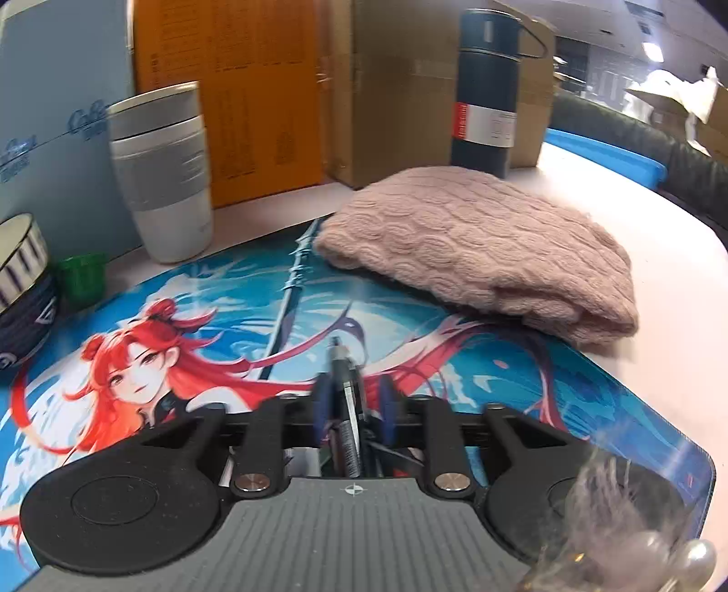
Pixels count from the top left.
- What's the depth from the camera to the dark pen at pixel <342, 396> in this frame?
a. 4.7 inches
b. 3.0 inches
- a. 4.7 inches
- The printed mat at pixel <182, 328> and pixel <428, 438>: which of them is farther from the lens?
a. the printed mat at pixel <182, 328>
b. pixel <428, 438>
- a. the printed mat at pixel <182, 328>
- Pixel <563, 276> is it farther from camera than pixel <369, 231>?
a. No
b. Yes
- a. No
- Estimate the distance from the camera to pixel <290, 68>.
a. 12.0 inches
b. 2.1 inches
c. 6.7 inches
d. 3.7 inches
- a. 12.0 inches
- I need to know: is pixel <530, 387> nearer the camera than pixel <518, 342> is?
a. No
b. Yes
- b. Yes
